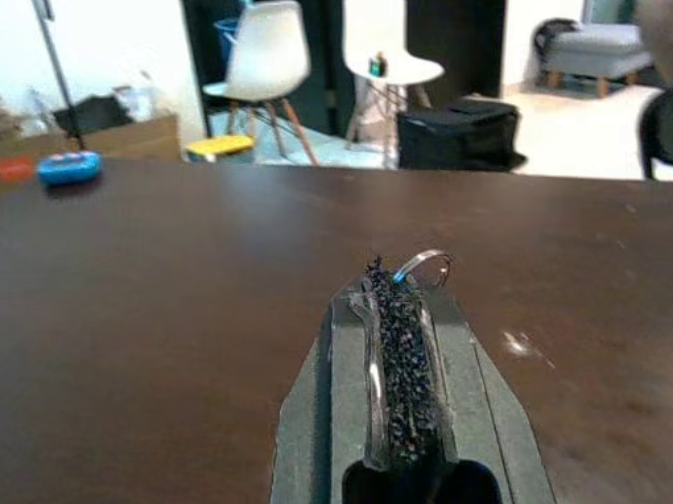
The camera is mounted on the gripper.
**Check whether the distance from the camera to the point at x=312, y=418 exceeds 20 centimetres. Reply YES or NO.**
NO

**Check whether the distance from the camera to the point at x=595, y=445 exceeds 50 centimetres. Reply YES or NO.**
NO

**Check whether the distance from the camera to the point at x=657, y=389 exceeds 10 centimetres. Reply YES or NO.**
YES

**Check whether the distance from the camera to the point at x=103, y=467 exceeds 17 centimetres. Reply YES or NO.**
YES

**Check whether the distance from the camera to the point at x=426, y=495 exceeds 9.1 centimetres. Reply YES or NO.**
NO

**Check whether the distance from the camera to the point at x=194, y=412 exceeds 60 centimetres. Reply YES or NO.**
NO

